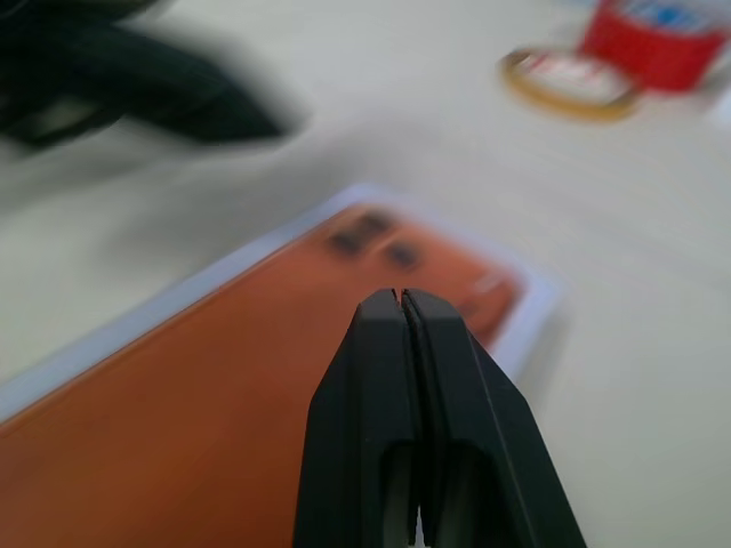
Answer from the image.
Question: Depth of point (600,65) from the viewer? Tell me briefly.
Answer: In camera coordinates, point (600,65) has a depth of 39.1 cm.

Question: Quick one: depth of point (409,262)? Tell me briefly.
Answer: The estimated depth of point (409,262) from the camera is 16.9 cm.

Question: Checking: how far is point (161,69) from my camera right now? Tell me briefly.
Answer: The distance from the camera to point (161,69) is 12.0 cm.

